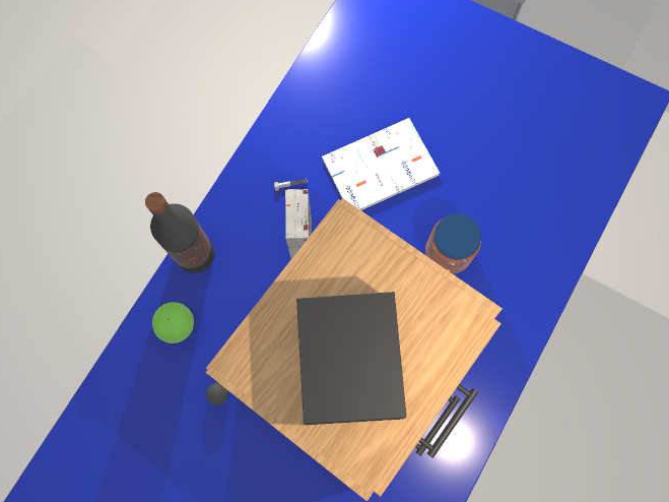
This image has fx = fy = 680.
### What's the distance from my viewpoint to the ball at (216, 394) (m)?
1.20 m

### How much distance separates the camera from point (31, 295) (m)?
2.13 m

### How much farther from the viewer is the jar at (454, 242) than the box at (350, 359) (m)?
0.33 m

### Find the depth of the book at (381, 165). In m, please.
1.34 m

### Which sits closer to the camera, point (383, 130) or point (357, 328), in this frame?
Point (357, 328)

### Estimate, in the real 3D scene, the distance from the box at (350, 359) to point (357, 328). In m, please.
0.04 m

